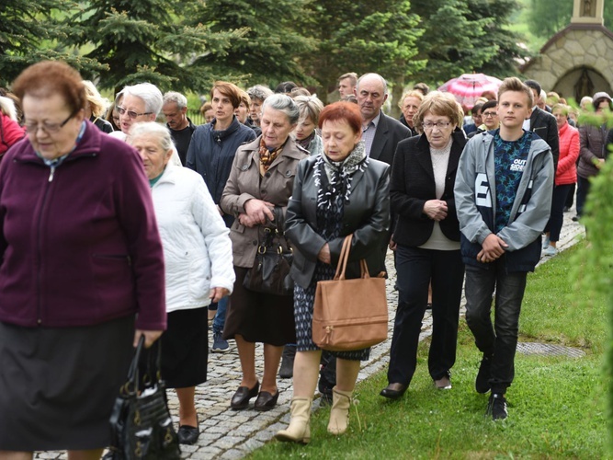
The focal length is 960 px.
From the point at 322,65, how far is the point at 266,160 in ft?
65.5

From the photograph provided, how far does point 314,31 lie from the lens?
26.5 metres

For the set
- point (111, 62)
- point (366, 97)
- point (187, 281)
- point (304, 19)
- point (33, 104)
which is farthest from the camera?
point (304, 19)

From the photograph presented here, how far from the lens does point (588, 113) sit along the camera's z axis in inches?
126

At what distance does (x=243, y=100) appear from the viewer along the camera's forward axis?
933cm

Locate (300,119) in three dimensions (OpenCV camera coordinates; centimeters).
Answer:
(-5, -83, 725)

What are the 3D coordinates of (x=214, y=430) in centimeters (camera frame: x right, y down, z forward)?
(-61, 132, 636)

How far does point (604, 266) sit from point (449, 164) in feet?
13.4

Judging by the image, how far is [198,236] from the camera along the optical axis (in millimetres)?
5709

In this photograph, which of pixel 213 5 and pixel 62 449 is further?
pixel 213 5

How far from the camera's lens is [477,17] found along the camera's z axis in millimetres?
32761

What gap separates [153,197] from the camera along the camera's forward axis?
221 inches

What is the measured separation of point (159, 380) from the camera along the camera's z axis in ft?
14.3

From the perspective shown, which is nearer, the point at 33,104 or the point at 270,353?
the point at 33,104

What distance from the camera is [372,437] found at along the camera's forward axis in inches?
239

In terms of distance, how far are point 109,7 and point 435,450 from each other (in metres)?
12.9

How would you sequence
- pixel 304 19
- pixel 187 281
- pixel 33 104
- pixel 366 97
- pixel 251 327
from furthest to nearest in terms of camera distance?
pixel 304 19 → pixel 366 97 → pixel 251 327 → pixel 187 281 → pixel 33 104

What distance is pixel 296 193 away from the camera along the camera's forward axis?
20.2ft

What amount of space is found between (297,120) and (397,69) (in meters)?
19.5

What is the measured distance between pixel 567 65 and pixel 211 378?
3570 cm

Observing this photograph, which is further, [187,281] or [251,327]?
[251,327]

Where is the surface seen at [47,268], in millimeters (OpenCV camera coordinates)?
(-1092, 161, 4069)

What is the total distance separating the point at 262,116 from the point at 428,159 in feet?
4.19
